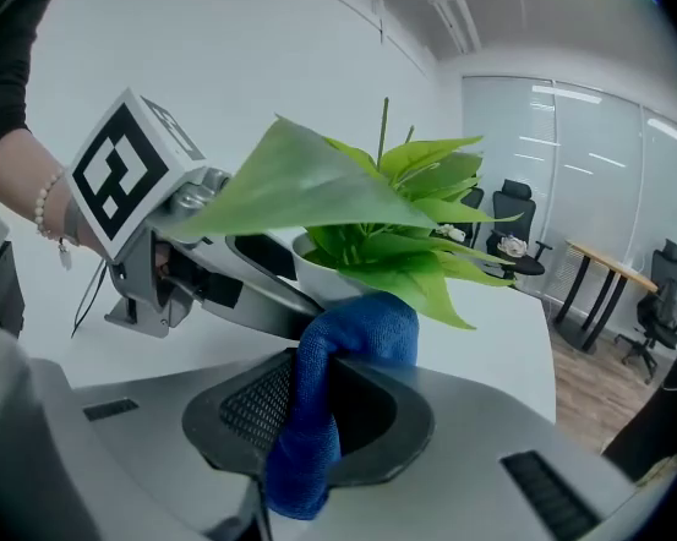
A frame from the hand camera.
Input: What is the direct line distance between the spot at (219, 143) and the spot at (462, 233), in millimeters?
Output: 2167
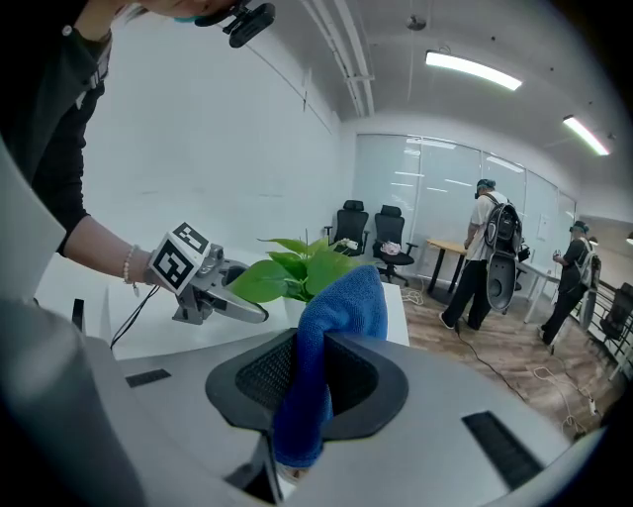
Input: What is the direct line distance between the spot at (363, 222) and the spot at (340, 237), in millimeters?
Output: 438
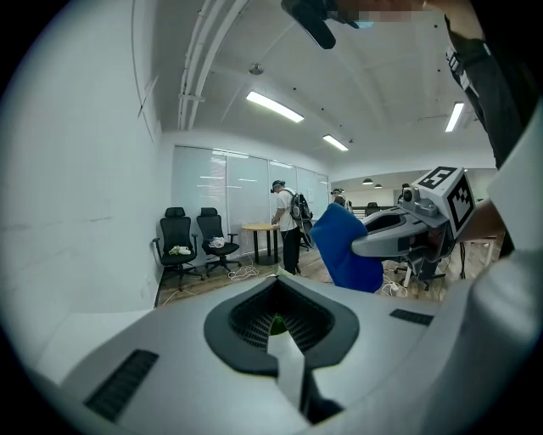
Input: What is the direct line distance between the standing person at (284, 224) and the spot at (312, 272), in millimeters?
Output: 976
